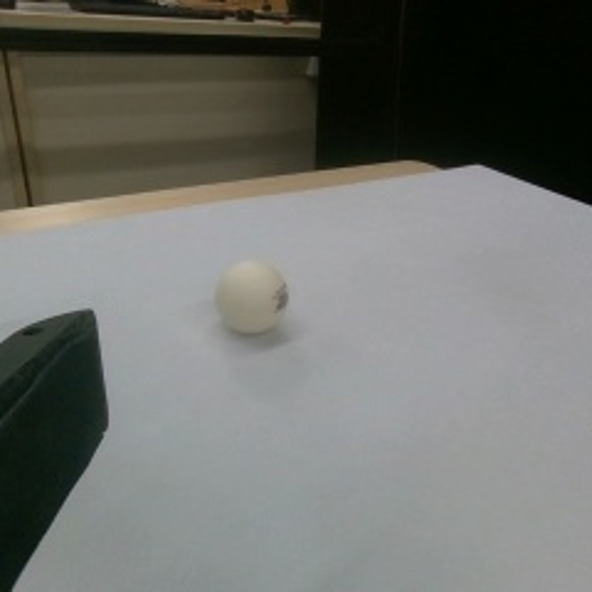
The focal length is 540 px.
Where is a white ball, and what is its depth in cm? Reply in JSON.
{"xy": [252, 294], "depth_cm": 27.8}
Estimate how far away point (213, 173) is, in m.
1.724
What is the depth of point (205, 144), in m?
1.665
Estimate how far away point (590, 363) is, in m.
0.303
